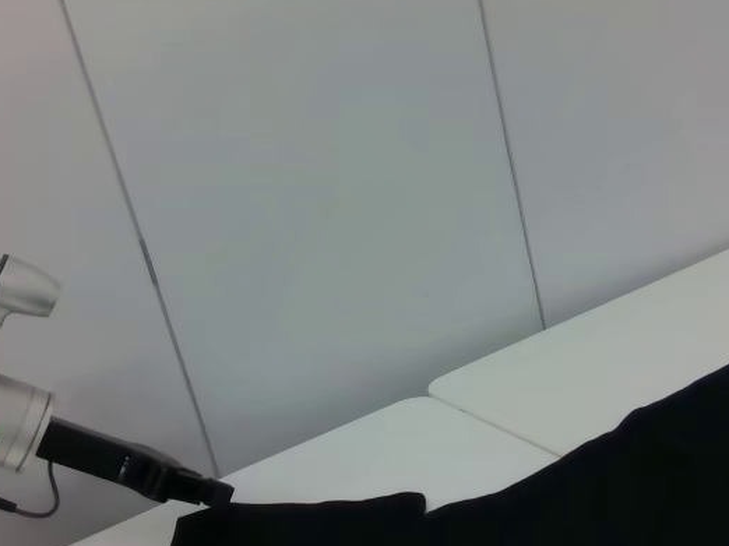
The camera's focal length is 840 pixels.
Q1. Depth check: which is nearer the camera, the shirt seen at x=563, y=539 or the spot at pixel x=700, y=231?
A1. shirt seen at x=563, y=539

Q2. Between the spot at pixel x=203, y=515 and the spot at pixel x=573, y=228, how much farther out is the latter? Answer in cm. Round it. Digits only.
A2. 29

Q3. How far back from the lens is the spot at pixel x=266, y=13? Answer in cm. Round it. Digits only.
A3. 77

